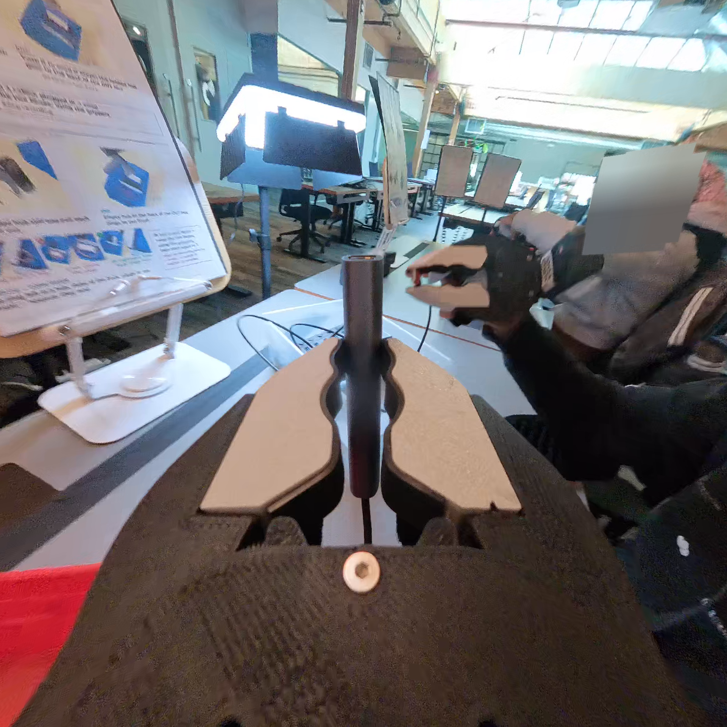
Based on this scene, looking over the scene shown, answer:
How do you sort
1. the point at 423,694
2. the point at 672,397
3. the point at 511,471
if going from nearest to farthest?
the point at 423,694, the point at 511,471, the point at 672,397

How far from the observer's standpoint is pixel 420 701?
38 mm

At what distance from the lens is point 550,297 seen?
338 mm

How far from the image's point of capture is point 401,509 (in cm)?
7.4

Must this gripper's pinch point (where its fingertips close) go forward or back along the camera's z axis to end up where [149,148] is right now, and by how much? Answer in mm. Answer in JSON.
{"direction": "forward", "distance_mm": 275}

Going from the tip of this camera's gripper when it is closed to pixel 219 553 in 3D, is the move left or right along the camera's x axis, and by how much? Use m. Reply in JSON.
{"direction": "left", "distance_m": 0.026}

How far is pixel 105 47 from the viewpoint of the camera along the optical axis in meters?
0.380

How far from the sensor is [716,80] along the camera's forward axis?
13.428ft

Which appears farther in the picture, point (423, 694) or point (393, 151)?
point (393, 151)

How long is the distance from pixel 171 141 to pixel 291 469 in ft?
1.882

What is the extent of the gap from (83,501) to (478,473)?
457 mm

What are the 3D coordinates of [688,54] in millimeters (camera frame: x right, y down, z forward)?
(4338, -4121, 4070)

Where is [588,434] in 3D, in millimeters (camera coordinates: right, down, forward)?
(329, 104, 446)

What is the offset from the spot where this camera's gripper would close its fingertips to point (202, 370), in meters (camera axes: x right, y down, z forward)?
(-0.291, 0.021, 0.409)

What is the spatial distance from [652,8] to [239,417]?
5.469 m

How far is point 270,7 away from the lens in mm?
4566

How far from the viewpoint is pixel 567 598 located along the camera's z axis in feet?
0.165

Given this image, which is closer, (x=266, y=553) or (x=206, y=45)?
(x=266, y=553)

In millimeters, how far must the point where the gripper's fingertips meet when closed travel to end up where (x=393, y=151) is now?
1259

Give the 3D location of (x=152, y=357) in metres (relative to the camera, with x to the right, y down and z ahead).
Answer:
(-0.385, -0.011, 0.557)

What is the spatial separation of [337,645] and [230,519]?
0.031 metres

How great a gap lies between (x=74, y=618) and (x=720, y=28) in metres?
6.724

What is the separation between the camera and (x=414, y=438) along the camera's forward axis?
8.0 cm

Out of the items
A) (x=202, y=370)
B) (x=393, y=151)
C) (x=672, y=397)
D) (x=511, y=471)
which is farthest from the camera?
(x=393, y=151)

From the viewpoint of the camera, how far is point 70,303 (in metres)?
0.346

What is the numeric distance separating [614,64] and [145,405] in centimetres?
711.5
